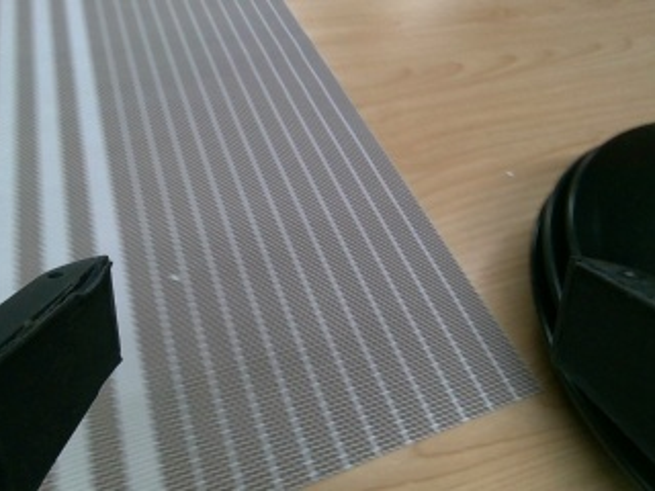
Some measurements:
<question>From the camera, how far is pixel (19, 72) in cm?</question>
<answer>approx. 25.6 centimeters</answer>
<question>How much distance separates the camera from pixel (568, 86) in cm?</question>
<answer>approx. 33.4 centimeters</answer>
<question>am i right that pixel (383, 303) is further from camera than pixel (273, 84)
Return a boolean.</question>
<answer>false</answer>
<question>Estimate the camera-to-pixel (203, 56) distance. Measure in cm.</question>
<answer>approx. 29.1 centimeters</answer>
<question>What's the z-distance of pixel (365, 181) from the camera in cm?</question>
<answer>approx. 24.6 centimeters</answer>
